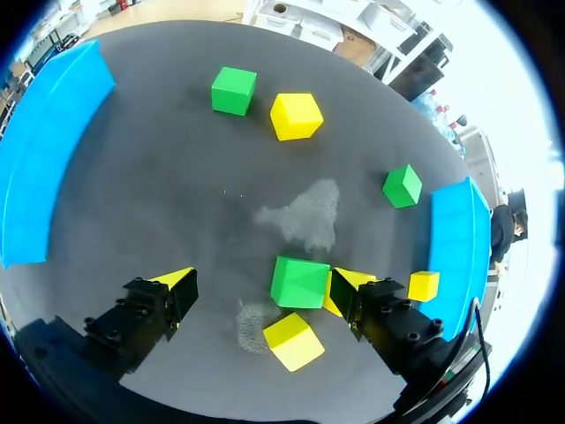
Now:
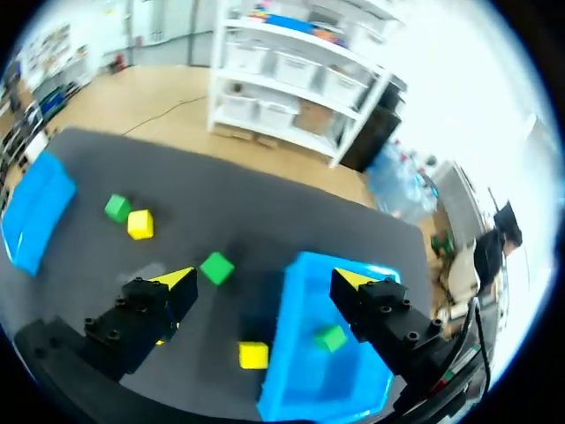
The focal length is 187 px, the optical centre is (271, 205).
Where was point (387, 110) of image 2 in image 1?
[431, 61]
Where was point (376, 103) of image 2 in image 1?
[422, 51]
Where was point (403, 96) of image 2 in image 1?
[448, 54]
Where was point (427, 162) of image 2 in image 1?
[459, 121]
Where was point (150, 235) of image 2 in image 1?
[312, 129]
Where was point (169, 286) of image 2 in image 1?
on the gripper
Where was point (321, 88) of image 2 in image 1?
[368, 23]
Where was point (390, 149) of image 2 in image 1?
[427, 97]
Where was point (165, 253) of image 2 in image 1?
[336, 159]
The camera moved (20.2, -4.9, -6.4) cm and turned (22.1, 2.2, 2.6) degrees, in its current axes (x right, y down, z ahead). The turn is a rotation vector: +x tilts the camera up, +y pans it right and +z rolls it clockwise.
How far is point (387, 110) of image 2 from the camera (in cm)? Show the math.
Same point in image 1: (431, 61)
Lens distortion: too large to triangulate
Depth by eye ≈ 108.0 cm
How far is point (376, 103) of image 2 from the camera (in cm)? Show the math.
Same point in image 1: (422, 51)
Lens distortion: too large to triangulate
Depth by eye ≈ 108.0 cm
